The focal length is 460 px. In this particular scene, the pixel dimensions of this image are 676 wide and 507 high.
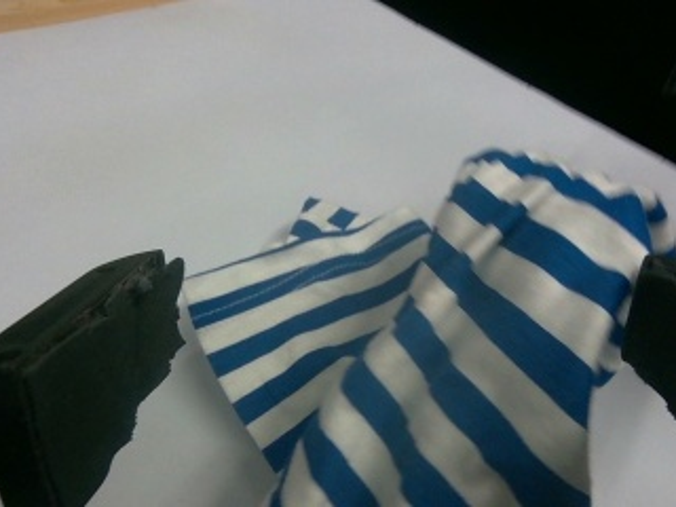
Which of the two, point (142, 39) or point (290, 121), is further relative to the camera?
point (142, 39)

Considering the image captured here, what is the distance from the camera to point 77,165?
237 mm

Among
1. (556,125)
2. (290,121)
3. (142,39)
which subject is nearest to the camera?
(290,121)

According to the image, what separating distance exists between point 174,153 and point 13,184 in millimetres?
76

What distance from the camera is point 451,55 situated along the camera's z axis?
1.331 ft

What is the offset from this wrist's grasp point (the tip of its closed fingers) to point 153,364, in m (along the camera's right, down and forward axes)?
(-0.045, 0.011, -0.035)

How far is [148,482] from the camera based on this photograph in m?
0.153

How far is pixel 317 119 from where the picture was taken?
30.7 centimetres

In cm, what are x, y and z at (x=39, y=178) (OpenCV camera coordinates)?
(-14.5, -3.6, 22.7)

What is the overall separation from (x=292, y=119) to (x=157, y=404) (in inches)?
7.80

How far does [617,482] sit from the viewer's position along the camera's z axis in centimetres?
18.9

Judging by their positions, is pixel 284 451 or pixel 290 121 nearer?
pixel 284 451

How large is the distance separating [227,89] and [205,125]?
0.043m

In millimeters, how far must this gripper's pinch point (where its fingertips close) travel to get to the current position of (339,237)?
96

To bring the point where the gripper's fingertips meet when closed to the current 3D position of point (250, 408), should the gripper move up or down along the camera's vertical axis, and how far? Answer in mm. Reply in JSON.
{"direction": "down", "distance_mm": 44}

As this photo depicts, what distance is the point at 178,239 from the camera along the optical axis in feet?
0.721

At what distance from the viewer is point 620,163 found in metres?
0.343

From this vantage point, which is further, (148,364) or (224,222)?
(224,222)

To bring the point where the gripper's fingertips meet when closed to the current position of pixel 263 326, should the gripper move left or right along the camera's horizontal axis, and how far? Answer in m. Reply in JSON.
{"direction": "left", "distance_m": 0.042}

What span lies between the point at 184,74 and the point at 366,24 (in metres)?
0.190

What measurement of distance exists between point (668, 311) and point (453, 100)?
0.320m

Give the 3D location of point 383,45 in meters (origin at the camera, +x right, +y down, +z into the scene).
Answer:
(0.040, -0.180, 0.396)

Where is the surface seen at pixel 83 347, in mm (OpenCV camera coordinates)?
(-33, 12, 61)

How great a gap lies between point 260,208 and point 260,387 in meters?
0.110

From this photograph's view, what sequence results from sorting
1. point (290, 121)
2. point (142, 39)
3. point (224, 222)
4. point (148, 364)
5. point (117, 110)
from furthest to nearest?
point (142, 39) > point (290, 121) > point (117, 110) > point (224, 222) > point (148, 364)

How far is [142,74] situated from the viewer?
0.985 feet

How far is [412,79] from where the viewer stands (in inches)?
14.47
